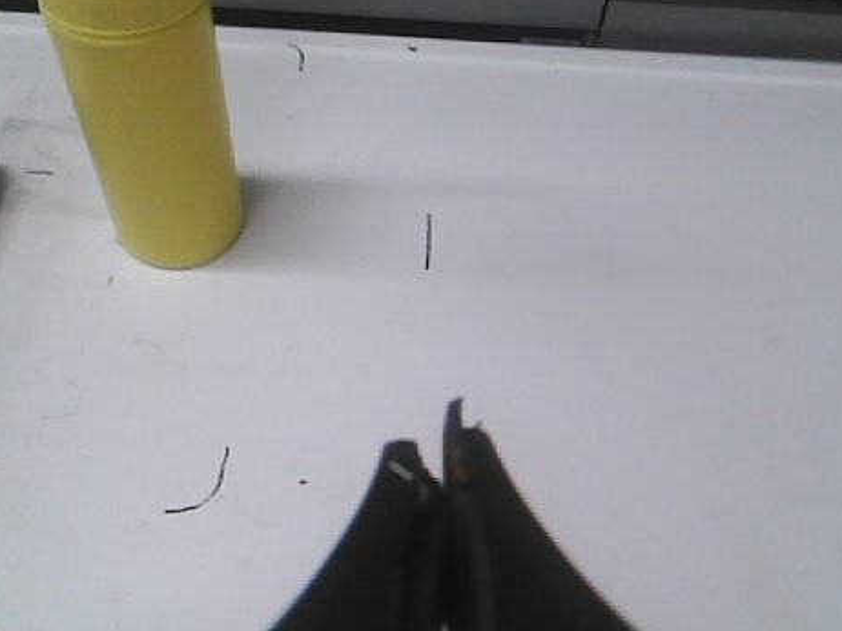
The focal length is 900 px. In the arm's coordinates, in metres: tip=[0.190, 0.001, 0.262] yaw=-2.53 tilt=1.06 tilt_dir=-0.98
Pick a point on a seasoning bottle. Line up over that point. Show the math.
Seasoning bottle: pixel (146, 84)
Spot straight below the gripper: below the picture
Gap right in the picture ≈ -0.106 m
Gap up in the picture ≈ 0.223 m
Picture right, in the arm's axes = (cos(yaw), sin(yaw)) = (cos(-2.53), sin(-2.53)) = (-0.819, -0.574)
Picture up, in the arm's axes = (-sin(yaw), cos(yaw)) = (0.574, -0.819)
Move = gap right · picture right + gap up · picture up = -0.106 · (-0.819, -0.574) + 0.223 · (0.574, -0.819) = (0.215, -0.122) m
Goal = tip + move = (0.190, 0.001) + (0.215, -0.122) = (0.405, -0.121) m
Distance to move = √(0.215² + (-0.122)²) = 0.247 m
Lined up to begin with (within 0.02 m)? 0.247 ≥ 0.02, so no
